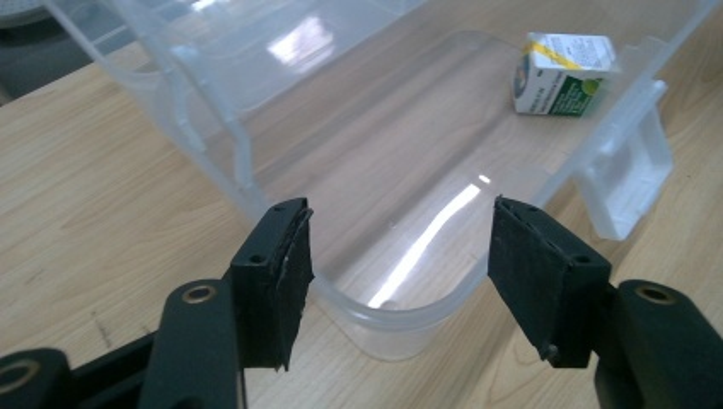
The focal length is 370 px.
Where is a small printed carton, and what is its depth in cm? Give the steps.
Pixel: (563, 75)
Endpoints: (562, 114), (565, 34)
Apparent span = sqrt((565 - 562)^2 + (114 - 34)^2) = 80 px
True span ≈ 6.1 cm
Depth = focal length * true span / apparent span = 370 * 6.1 / 80 = 28.2 cm
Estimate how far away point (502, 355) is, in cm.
21.0
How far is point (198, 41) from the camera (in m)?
0.391
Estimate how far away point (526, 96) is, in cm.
29.3
